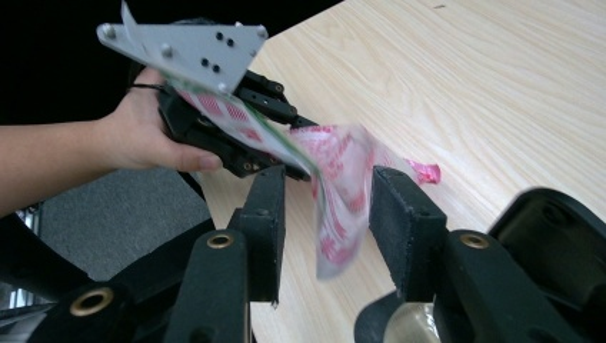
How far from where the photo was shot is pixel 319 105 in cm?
36.7

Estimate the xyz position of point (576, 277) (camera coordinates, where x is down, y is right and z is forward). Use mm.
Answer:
(38, 98, 110)

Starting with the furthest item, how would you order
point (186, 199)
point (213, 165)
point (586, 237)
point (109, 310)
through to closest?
1. point (186, 199)
2. point (213, 165)
3. point (586, 237)
4. point (109, 310)

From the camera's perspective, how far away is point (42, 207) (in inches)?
48.88

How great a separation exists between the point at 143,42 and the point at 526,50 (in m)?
0.383

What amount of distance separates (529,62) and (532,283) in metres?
0.370

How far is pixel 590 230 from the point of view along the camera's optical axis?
0.095 m

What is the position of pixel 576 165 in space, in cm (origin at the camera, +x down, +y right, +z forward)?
(-0.5, 23.6, 26.6)

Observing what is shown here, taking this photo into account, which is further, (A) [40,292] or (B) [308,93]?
(A) [40,292]

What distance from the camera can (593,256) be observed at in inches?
3.85

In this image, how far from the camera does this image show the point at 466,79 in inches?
13.37

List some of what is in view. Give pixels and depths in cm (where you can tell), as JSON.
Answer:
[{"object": "bench", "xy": [502, 86], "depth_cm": 32.4}, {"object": "bag", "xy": [336, 193]}]

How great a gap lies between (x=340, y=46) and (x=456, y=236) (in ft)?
1.272

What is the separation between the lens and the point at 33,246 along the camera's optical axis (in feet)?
1.279

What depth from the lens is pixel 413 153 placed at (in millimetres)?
306

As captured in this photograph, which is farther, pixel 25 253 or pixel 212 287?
pixel 25 253

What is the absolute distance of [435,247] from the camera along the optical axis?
7.5cm

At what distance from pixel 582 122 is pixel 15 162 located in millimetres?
498
